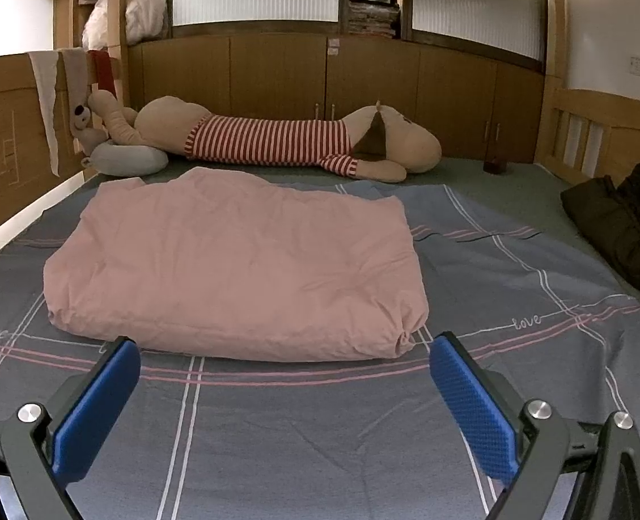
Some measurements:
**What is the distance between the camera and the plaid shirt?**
Plaid shirt not visible.

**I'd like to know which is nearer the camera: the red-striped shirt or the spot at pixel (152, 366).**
The spot at pixel (152, 366).

